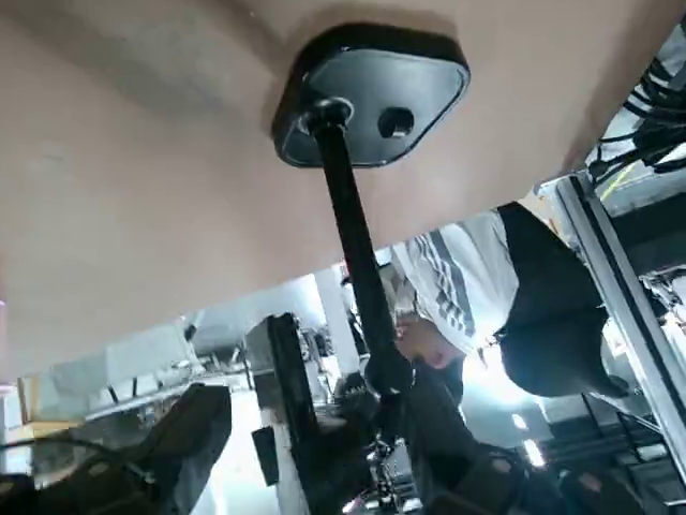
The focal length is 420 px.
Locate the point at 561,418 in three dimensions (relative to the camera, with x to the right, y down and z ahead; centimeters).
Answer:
(312.8, 228.7, 599.1)

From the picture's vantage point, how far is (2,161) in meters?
0.253

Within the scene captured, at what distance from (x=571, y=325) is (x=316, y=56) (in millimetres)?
847

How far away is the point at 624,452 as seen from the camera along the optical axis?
556.0cm

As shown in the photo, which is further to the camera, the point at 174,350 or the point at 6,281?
the point at 174,350

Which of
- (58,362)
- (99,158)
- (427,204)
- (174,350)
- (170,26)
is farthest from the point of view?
(174,350)

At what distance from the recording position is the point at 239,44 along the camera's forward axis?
0.727ft

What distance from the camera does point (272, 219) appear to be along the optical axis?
17.74 inches

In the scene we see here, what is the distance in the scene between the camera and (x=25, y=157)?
25.6 centimetres

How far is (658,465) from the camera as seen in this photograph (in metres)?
5.006

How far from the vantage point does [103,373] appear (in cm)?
247.4

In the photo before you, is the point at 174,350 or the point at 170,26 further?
the point at 174,350

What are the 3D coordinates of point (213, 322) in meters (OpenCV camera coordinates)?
(-1.281, 0.584, 4.005)

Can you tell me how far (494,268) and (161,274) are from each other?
2.164ft

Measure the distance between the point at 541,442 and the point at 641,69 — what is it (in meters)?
6.724

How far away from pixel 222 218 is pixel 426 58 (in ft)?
0.822

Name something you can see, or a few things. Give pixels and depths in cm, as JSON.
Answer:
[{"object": "person", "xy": [473, 290], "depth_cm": 87.3}]

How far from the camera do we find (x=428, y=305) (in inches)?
37.87
